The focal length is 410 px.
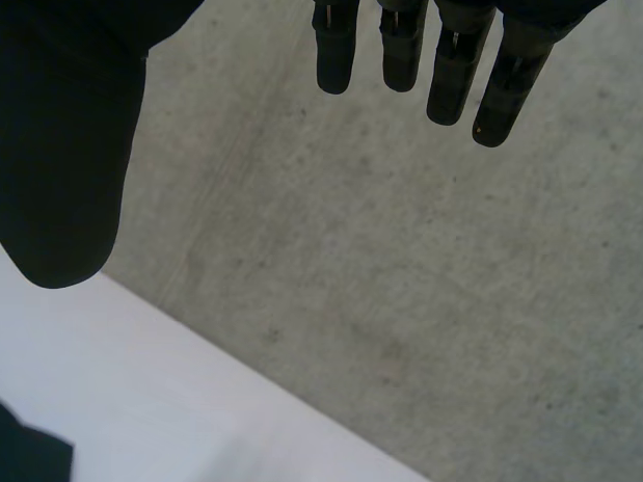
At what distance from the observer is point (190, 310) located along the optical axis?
735 millimetres

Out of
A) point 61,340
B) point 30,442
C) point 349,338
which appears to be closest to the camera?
point 30,442

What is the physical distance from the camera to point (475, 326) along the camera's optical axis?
65.4 centimetres

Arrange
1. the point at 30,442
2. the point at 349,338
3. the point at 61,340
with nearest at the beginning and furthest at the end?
the point at 30,442 → the point at 61,340 → the point at 349,338

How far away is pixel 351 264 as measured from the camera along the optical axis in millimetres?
679

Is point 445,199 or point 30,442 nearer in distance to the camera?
point 30,442

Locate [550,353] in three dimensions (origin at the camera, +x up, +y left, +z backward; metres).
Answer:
(-0.176, -0.357, -0.639)

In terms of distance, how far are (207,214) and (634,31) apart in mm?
705

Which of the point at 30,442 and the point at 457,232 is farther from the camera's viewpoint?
the point at 457,232

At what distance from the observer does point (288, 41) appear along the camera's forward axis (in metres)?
0.664

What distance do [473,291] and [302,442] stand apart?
0.355m

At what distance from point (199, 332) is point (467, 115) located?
579 mm

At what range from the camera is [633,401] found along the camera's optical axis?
625 mm

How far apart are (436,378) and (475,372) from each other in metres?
0.062

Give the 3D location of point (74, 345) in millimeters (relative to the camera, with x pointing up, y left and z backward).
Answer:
(-141, 335, -550)

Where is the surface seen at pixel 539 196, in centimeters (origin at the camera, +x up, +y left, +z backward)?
(6.7, -33.1, -61.9)

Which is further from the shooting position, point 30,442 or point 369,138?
point 369,138

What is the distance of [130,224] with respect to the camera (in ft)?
2.434

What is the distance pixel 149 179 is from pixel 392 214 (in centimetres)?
43.3

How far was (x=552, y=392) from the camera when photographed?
644 millimetres

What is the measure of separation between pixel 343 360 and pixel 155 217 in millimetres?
417

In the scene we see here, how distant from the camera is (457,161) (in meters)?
0.636

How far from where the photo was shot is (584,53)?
0.588m
